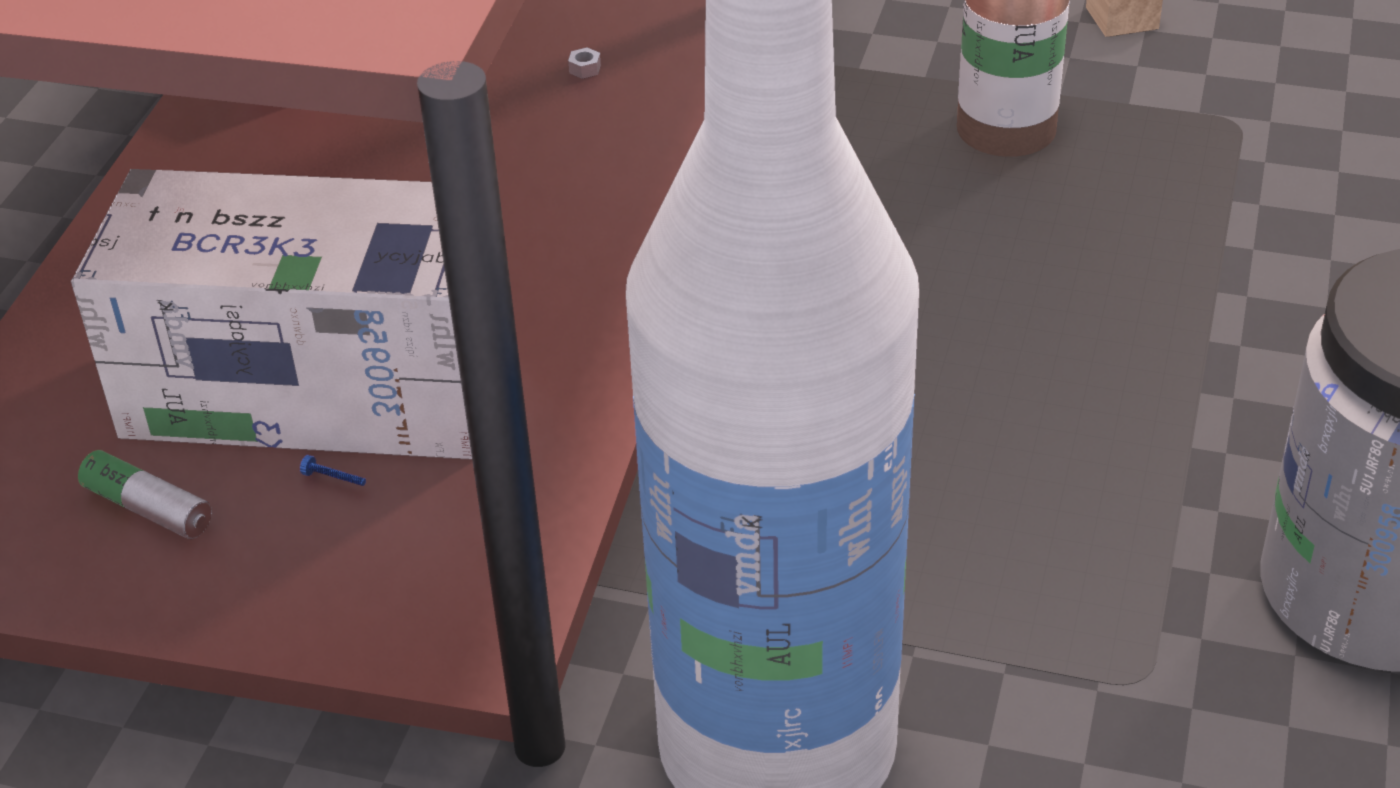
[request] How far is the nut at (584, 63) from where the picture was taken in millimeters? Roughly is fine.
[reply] 925 millimetres
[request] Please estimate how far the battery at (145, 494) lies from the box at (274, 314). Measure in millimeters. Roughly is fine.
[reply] 78 millimetres
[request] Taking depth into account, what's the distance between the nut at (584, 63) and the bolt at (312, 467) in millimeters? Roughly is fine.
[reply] 262 millimetres
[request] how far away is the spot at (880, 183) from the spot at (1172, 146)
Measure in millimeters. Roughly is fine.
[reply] 127 millimetres
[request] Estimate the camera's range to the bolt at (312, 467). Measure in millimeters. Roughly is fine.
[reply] 745 millimetres
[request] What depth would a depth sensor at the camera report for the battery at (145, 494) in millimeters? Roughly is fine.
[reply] 725 millimetres
